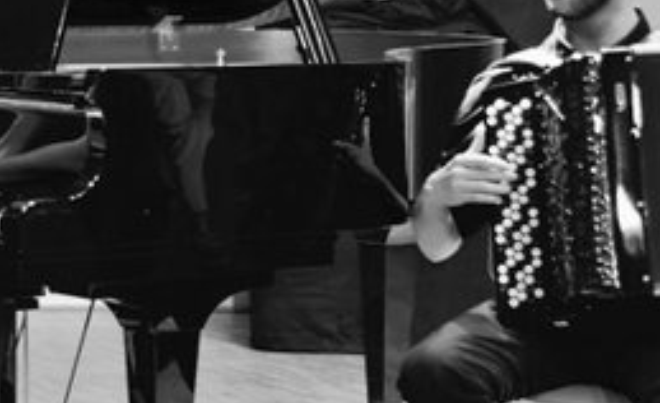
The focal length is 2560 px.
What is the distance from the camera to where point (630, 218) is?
388 centimetres

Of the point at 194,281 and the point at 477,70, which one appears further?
the point at 477,70

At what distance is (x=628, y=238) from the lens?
3885 mm

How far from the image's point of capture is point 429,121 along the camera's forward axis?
4831 millimetres

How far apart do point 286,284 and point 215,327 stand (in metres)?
0.57

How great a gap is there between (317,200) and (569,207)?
1.79 ft

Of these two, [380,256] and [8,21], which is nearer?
[8,21]

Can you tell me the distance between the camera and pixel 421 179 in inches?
187

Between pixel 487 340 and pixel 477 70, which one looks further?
pixel 477 70

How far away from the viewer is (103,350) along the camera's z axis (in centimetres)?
746

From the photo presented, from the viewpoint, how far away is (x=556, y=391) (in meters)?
4.13

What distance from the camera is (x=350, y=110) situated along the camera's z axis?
14.3ft

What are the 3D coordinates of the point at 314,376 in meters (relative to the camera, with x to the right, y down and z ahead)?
(-0.04, 0.47, 6.97)

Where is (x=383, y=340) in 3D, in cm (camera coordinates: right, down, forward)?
(11, 29, 543)

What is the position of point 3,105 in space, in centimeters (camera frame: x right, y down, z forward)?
(-54, -16, 422)

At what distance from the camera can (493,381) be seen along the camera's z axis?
408 centimetres

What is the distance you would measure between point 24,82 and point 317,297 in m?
3.20

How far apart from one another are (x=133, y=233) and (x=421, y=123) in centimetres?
93

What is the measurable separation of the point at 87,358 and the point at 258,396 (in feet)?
2.80

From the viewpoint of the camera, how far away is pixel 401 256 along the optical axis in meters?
5.40

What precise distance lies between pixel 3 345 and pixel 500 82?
1.04 metres
